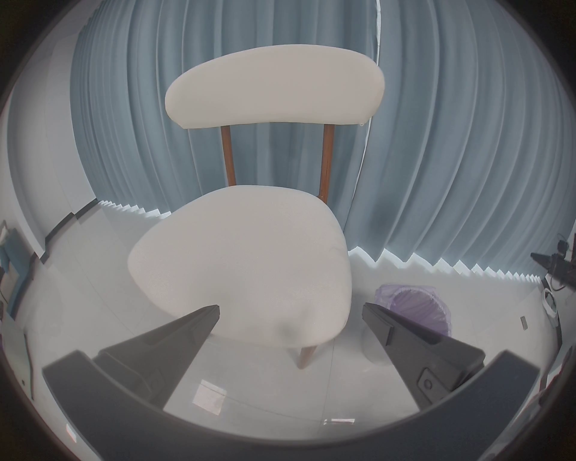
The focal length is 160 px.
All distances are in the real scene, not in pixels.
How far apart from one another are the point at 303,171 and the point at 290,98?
32.9cm

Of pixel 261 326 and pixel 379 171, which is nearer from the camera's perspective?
pixel 261 326

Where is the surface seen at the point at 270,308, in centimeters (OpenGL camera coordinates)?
(-2.0, -9.0, -16.7)

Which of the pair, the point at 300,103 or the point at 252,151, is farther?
the point at 252,151

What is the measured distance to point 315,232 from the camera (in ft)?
0.890

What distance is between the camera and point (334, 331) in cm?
15.5

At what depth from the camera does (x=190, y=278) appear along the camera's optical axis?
19.4 centimetres

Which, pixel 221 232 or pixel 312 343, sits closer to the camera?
pixel 312 343

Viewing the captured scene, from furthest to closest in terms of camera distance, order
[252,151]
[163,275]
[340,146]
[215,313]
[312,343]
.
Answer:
[252,151], [340,146], [163,275], [312,343], [215,313]

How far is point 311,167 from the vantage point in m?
0.584

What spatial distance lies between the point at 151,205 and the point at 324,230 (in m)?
1.393

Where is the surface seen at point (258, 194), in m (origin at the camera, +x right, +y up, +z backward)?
(-0.073, 0.092, -0.385)

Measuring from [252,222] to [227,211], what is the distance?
0.070m

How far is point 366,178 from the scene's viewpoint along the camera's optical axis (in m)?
0.542

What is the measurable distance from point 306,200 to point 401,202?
0.440 m

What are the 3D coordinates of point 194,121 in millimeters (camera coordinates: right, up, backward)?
(-230, 270, -297)

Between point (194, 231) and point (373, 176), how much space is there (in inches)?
24.28

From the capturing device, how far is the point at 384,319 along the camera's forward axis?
0.067 meters

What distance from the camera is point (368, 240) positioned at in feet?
2.479

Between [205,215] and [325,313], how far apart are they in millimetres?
287

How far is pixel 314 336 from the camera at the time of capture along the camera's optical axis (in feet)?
0.485

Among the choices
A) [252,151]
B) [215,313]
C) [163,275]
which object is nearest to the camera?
[215,313]

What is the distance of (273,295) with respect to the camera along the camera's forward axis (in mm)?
180
